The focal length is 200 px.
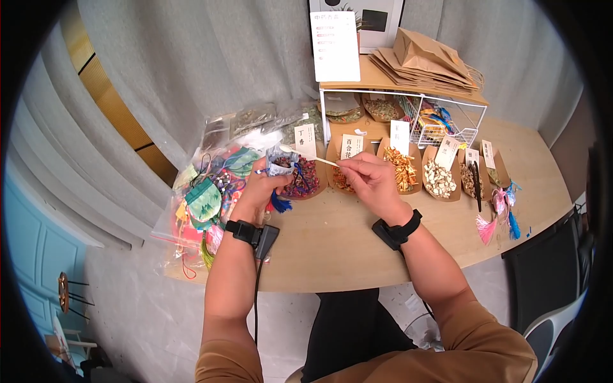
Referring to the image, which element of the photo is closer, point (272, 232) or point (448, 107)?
point (272, 232)

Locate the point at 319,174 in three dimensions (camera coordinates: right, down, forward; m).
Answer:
(0.039, -0.039, 0.468)

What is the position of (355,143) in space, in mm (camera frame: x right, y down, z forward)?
(133, -121, 487)

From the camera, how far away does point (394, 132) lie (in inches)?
18.56

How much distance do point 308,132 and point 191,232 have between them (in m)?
0.389

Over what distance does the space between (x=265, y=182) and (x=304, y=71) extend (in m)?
0.397

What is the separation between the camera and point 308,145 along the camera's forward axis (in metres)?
0.493

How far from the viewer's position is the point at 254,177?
1.152ft

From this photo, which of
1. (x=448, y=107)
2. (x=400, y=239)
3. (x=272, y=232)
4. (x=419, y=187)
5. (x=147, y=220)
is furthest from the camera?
(x=147, y=220)

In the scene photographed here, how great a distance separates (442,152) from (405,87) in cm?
21.6

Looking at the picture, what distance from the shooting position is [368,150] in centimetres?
47.7

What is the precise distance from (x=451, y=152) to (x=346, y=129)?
31.1 centimetres

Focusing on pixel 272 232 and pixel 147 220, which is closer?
pixel 272 232

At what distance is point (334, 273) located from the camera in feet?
1.169

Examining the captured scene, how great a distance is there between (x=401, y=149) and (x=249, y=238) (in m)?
0.436

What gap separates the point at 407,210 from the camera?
30.8 centimetres

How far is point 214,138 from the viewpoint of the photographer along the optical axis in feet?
1.801

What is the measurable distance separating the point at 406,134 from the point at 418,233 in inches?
11.70

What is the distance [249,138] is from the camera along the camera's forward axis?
55.0cm

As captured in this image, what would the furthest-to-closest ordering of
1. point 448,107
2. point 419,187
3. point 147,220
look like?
1. point 147,220
2. point 448,107
3. point 419,187

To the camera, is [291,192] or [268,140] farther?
[268,140]

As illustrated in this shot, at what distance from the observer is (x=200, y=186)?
411mm

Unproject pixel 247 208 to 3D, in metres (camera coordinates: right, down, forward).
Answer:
(-0.101, 0.032, 0.345)
